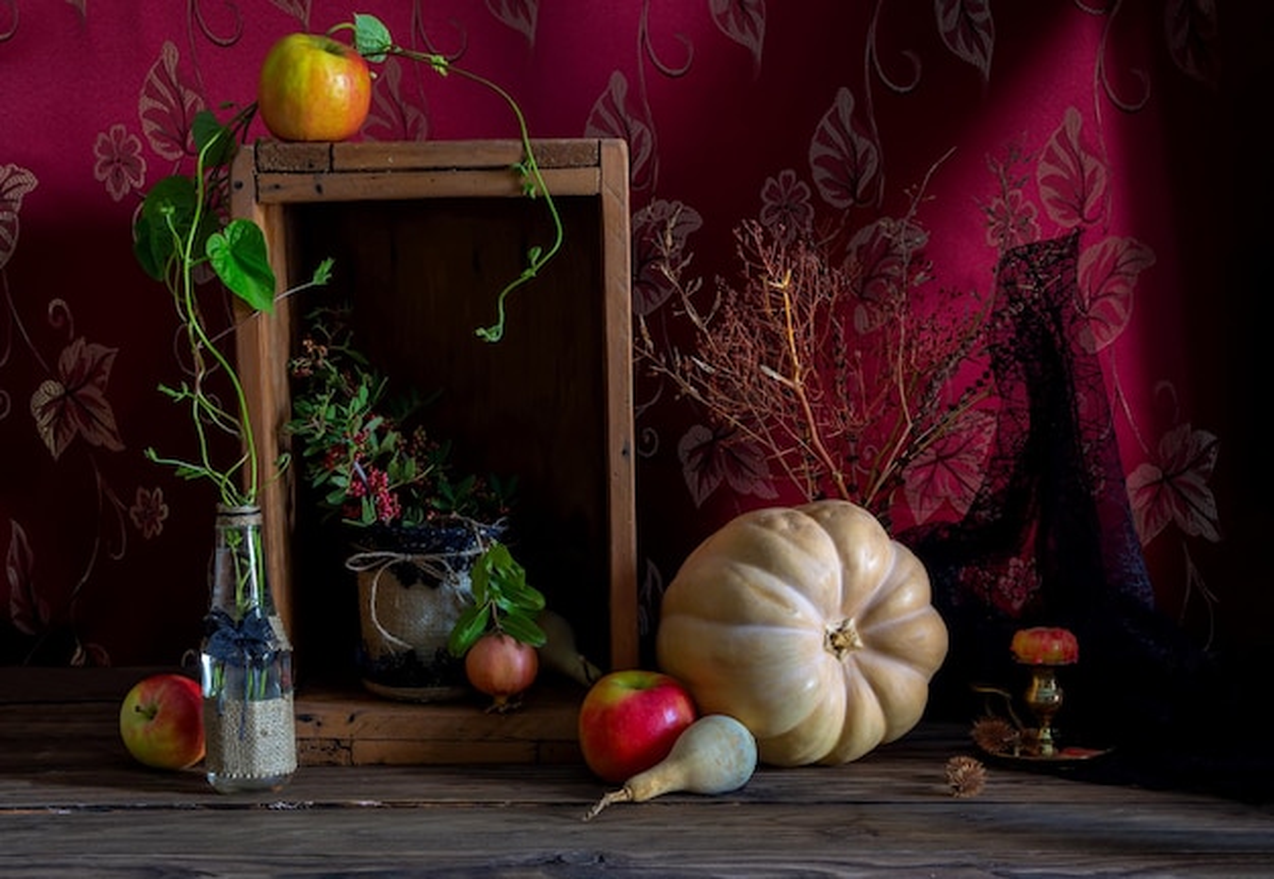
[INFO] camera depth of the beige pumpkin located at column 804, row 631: 132 cm
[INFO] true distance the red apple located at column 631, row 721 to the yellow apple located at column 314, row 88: 45 cm
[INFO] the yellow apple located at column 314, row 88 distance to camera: 132 cm
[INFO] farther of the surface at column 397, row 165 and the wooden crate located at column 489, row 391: the wooden crate located at column 489, row 391
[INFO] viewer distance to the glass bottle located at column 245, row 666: 131 cm
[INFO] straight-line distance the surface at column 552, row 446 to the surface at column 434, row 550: 20 cm
